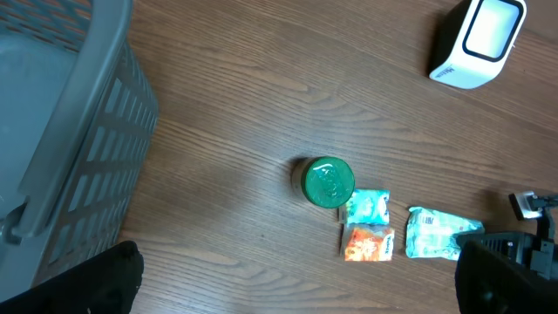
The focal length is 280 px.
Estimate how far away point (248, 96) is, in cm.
42.6
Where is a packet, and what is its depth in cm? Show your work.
Position in the image: (367, 247)
Edge pixels: (342, 241), (392, 245)
Apparent size = √((392 - 342)² + (245 - 241)²) = 50 px
Actual size ≈ 7.3 cm
Distance from the camera = focal length · actual size / apparent size = 280 · 7.3 / 50 = 40.9 cm
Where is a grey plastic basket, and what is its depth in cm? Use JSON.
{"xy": [80, 113], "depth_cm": 13.3}
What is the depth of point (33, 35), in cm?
35.0
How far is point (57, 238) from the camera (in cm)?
18.3
